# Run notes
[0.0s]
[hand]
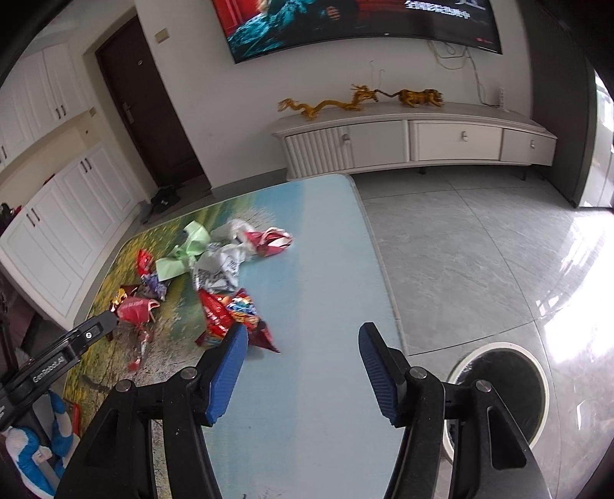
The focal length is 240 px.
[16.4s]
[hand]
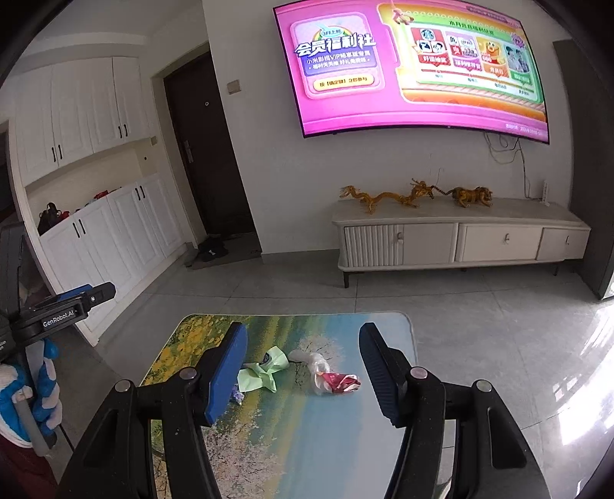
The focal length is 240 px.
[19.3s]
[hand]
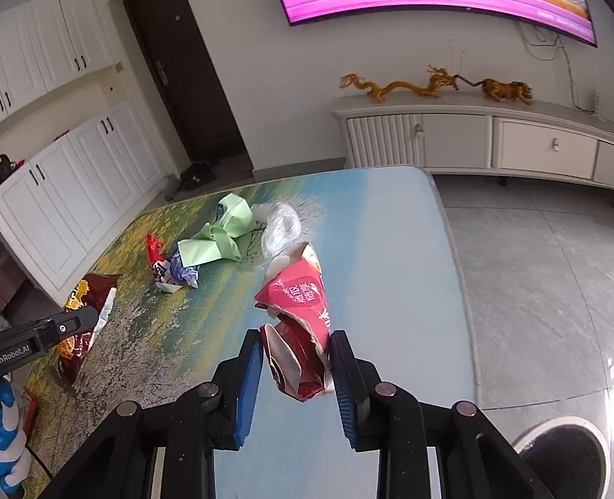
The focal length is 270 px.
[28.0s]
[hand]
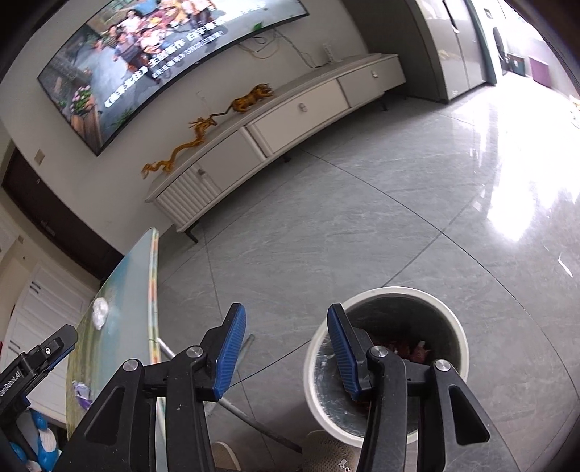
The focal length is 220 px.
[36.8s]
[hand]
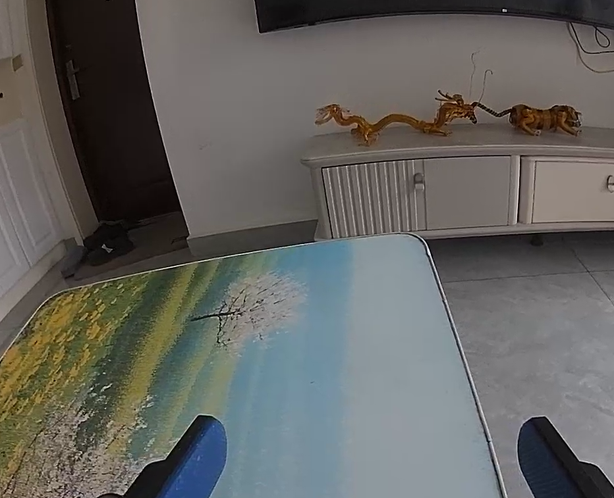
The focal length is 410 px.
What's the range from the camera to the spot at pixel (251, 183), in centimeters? The distance between the lens and the spot at pixel (251, 183) is 152.8 centimetres.
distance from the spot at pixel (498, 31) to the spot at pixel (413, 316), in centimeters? The straight-line distance between the spot at pixel (498, 31) and the spot at pixel (413, 316) is 124.5 centimetres.
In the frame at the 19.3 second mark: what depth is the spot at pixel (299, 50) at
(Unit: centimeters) Relative to the camera, the spot at pixel (299, 50) sits at a depth of 102.5 centimetres.
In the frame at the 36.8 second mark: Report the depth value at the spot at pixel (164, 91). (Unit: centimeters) The z-distance from the camera to the spot at pixel (164, 91) is 140.7 centimetres.
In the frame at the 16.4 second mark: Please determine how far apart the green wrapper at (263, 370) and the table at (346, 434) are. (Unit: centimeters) The actual distance between the green wrapper at (263, 370) and the table at (346, 434) is close to 17.4 centimetres.
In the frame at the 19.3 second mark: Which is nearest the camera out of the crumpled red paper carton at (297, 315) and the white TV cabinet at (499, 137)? Of the crumpled red paper carton at (297, 315) and the white TV cabinet at (499, 137), nearest the camera position is the crumpled red paper carton.
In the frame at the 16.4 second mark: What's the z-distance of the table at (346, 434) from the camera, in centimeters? Along the camera's viewing axis, the table at (346, 434) is 28.1 centimetres out.
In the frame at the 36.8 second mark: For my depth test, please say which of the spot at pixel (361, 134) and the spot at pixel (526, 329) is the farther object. Looking at the spot at pixel (361, 134) and the spot at pixel (526, 329), the one further back is the spot at pixel (361, 134).
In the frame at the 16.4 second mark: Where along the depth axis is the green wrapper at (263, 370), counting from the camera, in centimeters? The camera sees the green wrapper at (263, 370) at a depth of 37.2 centimetres.
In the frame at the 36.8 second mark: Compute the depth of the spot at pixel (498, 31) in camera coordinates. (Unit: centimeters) Relative to the camera, the spot at pixel (498, 31) sits at a depth of 112.3 centimetres.
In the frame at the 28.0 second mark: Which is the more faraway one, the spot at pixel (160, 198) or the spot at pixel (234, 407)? Of the spot at pixel (160, 198) and the spot at pixel (234, 407), the more remote from the camera is the spot at pixel (160, 198).
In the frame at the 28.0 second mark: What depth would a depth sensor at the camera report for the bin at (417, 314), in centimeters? The distance between the lens and the bin at (417, 314) is 31.8 centimetres.
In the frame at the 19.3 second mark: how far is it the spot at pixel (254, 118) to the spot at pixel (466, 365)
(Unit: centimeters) A straight line from the spot at pixel (254, 118) to the spot at pixel (466, 365) would be 148.7 centimetres long.
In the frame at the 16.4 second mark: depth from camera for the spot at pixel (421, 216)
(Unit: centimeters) The distance between the lens and the spot at pixel (421, 216) is 98.8 centimetres.
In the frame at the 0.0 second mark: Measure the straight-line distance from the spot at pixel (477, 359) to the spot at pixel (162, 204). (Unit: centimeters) The vector from the spot at pixel (477, 359) to the spot at pixel (162, 204) has a length of 218.7 centimetres.
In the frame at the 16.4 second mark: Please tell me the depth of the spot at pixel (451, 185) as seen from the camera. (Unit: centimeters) From the lens, the spot at pixel (451, 185) is about 109.3 centimetres away.
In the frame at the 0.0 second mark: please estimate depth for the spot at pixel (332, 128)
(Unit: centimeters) The depth of the spot at pixel (332, 128) is 92.1 centimetres.
